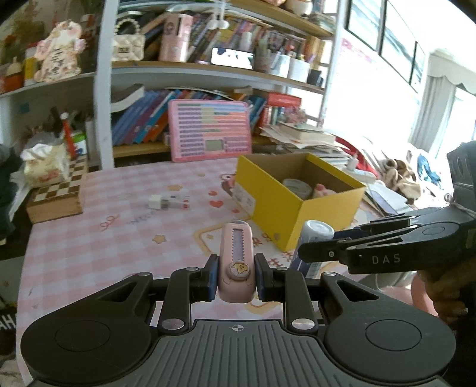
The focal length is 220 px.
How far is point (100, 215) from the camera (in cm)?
42.7
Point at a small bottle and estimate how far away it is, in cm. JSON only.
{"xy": [314, 230], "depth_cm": 19.9}
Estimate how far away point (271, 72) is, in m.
0.73
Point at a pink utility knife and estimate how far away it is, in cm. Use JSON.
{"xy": [237, 284], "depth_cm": 11.2}
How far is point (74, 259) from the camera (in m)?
0.31
